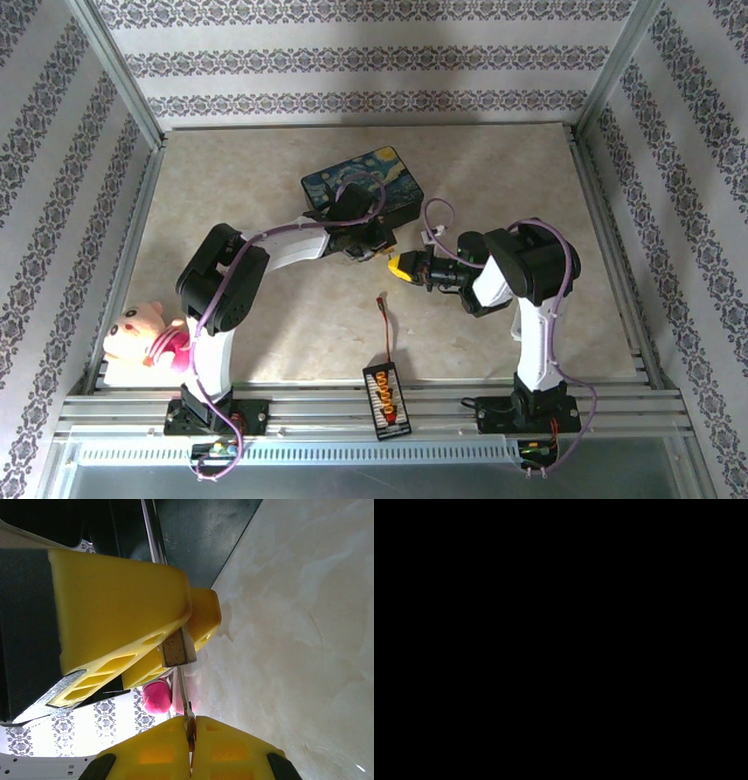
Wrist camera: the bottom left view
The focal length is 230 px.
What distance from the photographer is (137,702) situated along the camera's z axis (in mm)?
785

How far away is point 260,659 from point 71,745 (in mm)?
804

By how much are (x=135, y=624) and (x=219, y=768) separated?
0.142 ft

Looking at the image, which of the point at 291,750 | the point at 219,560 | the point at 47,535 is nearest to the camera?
the point at 291,750

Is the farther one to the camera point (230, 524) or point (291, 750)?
point (230, 524)

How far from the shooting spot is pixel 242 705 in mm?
142

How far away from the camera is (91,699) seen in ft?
0.396

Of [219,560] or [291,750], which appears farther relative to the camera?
[219,560]

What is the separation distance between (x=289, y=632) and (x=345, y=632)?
0.027 m

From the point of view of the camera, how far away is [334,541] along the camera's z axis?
6.9 cm

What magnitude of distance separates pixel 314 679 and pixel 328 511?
0.179ft

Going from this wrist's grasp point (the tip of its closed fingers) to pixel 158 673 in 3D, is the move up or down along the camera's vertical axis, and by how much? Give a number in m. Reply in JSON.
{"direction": "up", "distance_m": 0.020}

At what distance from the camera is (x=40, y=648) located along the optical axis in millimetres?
64

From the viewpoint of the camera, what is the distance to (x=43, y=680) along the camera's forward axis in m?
0.064

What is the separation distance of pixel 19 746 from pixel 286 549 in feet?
2.980

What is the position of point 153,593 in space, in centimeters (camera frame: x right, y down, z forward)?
(-0.9, -1.3, 6.4)

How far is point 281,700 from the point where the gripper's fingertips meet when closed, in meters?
0.042

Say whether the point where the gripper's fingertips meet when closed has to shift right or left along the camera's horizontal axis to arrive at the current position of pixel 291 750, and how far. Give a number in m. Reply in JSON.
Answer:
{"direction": "right", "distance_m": 0.042}

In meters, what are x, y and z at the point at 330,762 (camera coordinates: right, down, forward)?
(0.046, 0.039, 0.073)

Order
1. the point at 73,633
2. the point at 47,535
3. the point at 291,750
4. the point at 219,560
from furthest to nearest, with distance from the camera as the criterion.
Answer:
the point at 219,560 → the point at 47,535 → the point at 291,750 → the point at 73,633

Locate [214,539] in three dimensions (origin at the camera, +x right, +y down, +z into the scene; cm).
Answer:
(1.7, -6.3, 14.1)

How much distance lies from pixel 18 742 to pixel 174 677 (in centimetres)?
58.9

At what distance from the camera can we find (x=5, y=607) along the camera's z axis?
0.071 metres

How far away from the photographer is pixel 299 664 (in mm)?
87

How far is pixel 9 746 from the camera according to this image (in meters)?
0.708

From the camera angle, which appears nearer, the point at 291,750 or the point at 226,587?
the point at 291,750

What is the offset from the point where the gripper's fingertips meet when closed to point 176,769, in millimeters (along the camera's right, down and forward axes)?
(-3, -4, -36)
